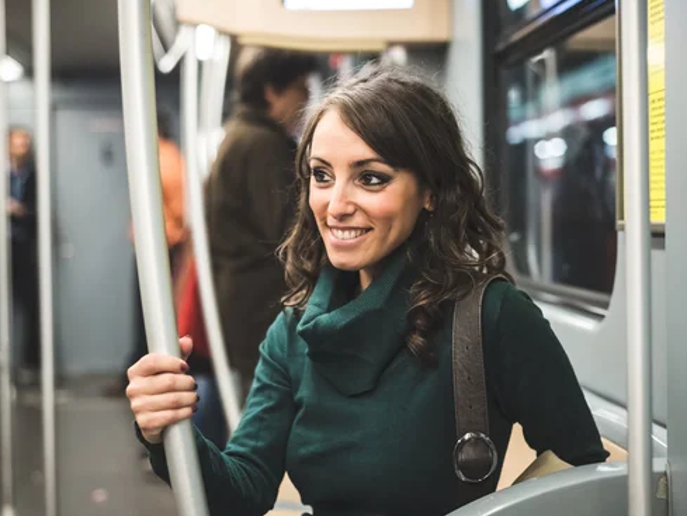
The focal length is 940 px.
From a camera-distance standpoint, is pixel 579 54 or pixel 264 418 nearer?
pixel 264 418

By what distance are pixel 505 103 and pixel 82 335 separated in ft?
18.3

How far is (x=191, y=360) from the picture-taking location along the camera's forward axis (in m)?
2.93

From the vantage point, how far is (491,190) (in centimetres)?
136

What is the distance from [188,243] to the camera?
16.6 ft

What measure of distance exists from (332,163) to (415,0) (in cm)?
80

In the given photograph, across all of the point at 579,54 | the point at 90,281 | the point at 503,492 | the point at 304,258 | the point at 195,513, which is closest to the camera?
the point at 195,513

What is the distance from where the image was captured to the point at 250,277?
2.35 m

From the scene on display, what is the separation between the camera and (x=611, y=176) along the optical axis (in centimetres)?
192

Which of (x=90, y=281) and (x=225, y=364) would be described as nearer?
(x=225, y=364)

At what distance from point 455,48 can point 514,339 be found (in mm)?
1261

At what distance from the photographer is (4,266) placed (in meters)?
3.12

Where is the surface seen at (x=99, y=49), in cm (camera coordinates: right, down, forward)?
(-155, -132, 596)

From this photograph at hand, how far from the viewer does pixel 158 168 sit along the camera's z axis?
90cm

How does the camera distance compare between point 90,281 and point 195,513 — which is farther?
point 90,281

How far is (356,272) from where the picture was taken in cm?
125

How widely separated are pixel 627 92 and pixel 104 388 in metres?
6.12

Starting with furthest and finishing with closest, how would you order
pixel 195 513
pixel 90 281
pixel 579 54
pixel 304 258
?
pixel 90 281, pixel 579 54, pixel 304 258, pixel 195 513

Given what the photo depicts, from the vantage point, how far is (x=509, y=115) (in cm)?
226

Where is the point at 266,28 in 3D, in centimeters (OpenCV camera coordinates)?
(-18, -53, 217)

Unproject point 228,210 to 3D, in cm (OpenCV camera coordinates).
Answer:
(-29, -12, 234)

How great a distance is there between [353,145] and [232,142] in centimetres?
120

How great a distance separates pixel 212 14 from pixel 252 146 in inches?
12.8
